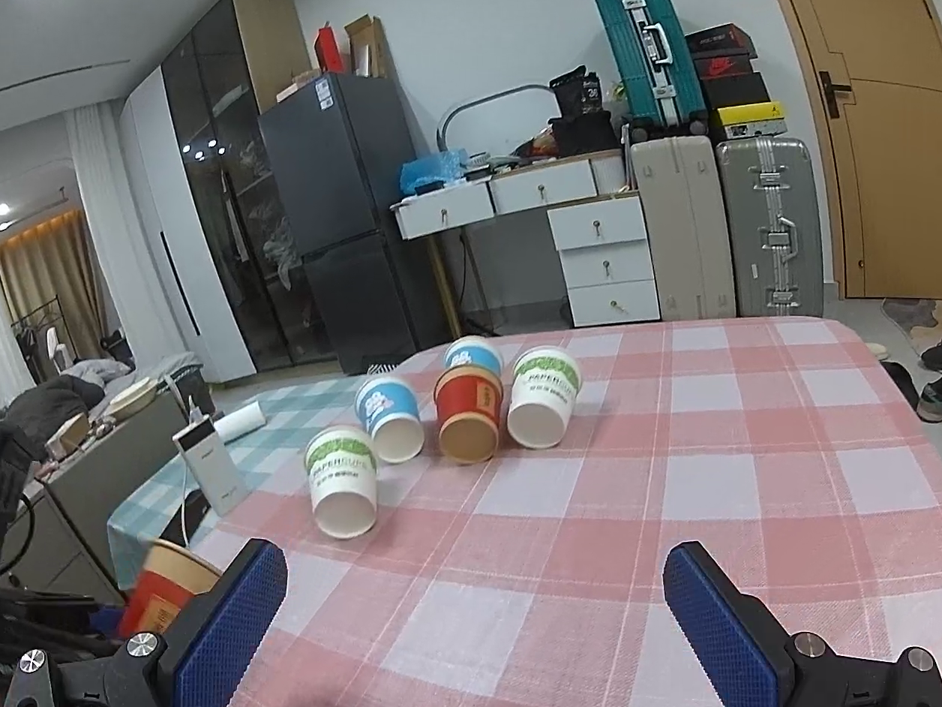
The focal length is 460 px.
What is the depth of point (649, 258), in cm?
156.6
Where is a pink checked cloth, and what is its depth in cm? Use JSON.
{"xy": [476, 684], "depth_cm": 22.9}
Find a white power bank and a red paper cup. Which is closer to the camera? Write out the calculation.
White power bank: pixel (201, 446), depth ≈ 63.4 cm
Red paper cup: pixel (468, 396), depth ≈ 44.0 cm
Depths: 44.0 < 63.4
Closer to the camera: red paper cup
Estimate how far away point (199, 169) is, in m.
2.167
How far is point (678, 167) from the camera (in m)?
1.333
